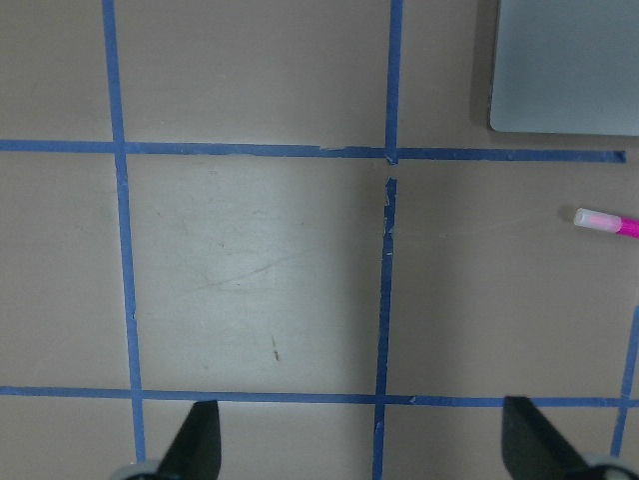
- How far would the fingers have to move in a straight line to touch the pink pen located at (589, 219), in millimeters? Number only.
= 346
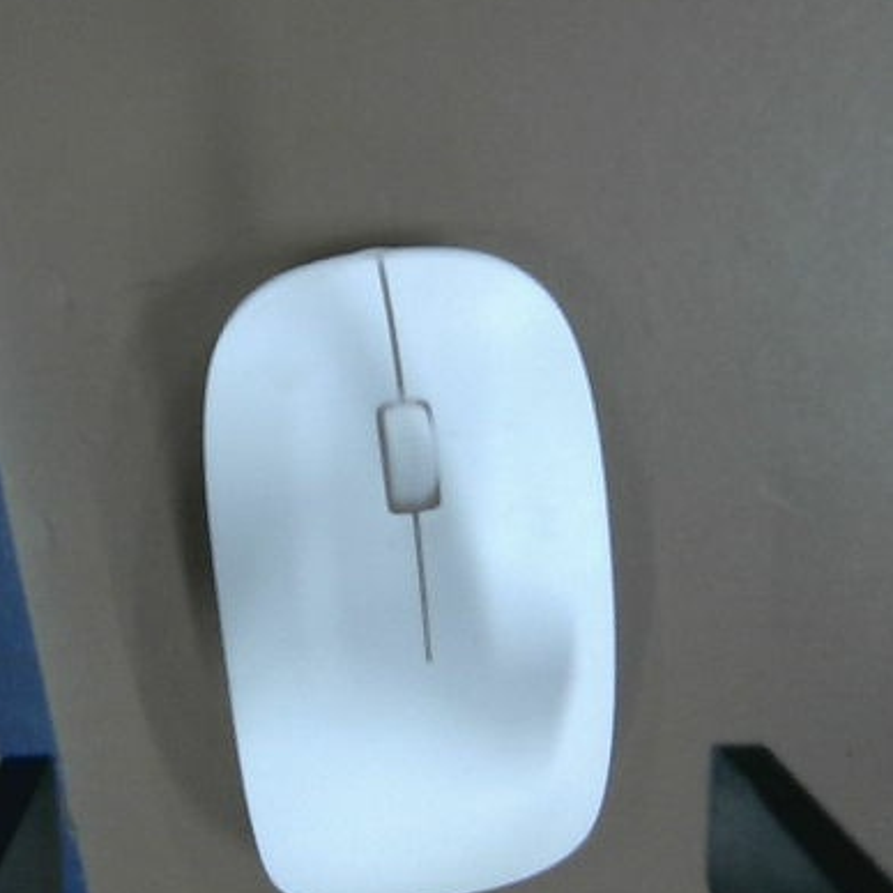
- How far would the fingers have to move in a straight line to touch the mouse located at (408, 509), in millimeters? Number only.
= 44
